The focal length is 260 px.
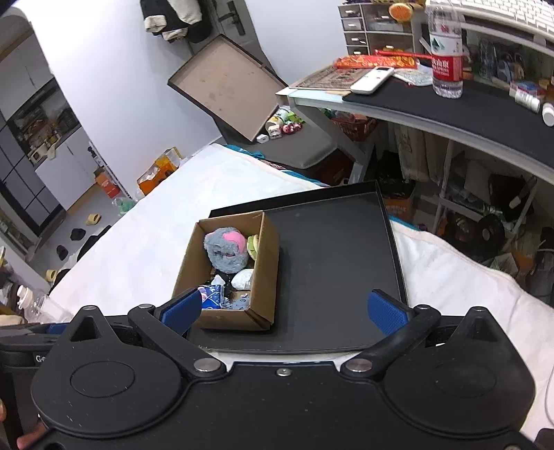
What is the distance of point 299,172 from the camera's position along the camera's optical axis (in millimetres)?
741

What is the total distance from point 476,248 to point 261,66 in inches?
42.41

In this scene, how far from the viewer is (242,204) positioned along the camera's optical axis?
61.1 centimetres

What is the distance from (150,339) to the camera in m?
0.07

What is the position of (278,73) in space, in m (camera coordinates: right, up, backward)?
(-0.026, 0.738, -1.065)

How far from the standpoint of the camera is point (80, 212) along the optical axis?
2.09 metres

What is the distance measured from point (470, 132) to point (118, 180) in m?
1.91

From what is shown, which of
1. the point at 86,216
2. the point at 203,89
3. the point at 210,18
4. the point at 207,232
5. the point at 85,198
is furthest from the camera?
the point at 85,198

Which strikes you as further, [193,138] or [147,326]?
[193,138]

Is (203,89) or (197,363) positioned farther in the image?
(203,89)

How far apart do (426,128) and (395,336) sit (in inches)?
15.37

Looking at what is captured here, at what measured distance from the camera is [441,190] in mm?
701

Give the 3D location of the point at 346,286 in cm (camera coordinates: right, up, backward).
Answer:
(10.9, -10.0, -43.7)

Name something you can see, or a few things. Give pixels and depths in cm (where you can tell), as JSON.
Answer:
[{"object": "cardboard box", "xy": [266, 263], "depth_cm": 42.8}, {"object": "large box lid", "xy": [222, 86], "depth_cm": 87.9}, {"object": "desk", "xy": [433, 104], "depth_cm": 35.0}, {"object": "blue patterned pack", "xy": [211, 296], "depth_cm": 44.5}, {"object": "water bottle", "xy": [446, 52]}, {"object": "small burger toy", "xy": [252, 244]}]

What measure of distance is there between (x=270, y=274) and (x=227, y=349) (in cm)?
14.9

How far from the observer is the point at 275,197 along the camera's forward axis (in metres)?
0.59

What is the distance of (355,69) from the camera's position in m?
0.55

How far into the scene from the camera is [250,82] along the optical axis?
93.9 centimetres
